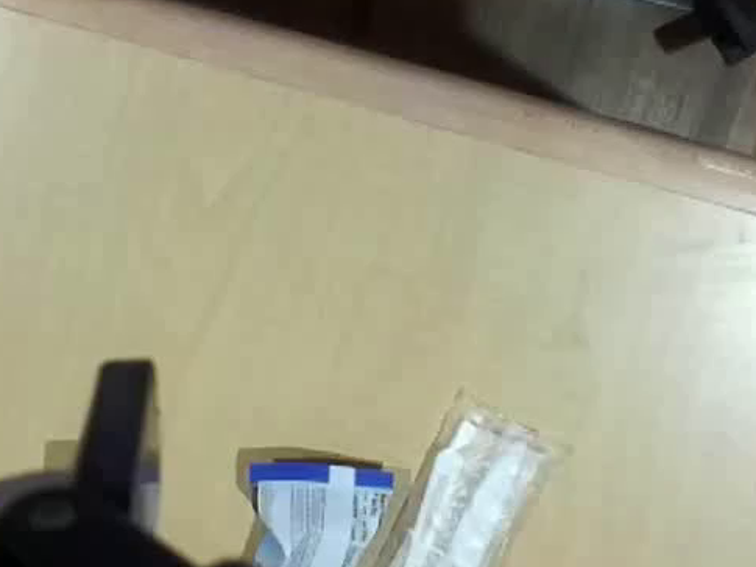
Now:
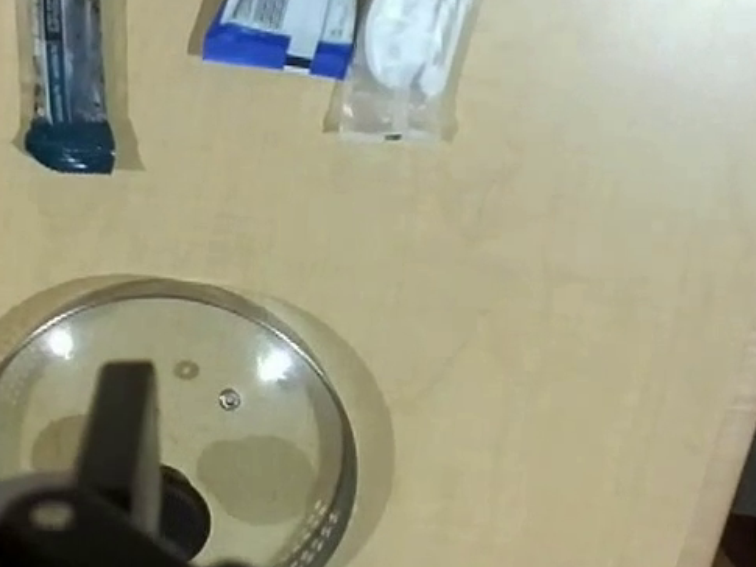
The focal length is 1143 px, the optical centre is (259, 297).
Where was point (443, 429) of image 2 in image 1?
out of view
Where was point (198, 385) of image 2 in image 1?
out of view
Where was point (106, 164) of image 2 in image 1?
out of view
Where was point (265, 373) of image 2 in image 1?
out of view
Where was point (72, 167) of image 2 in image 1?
out of view
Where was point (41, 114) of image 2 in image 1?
out of view
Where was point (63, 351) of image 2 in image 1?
out of view
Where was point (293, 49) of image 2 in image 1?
out of view
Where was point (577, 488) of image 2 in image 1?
out of view
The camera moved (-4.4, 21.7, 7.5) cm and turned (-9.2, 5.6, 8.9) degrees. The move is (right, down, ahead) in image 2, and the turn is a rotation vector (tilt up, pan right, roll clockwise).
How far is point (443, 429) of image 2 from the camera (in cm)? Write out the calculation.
In image 1: out of view, so can't triangulate
Estimated depth ≈ 63.0 cm
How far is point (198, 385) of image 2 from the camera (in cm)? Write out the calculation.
In image 1: out of view, so can't triangulate
Estimated depth ≈ 61.8 cm
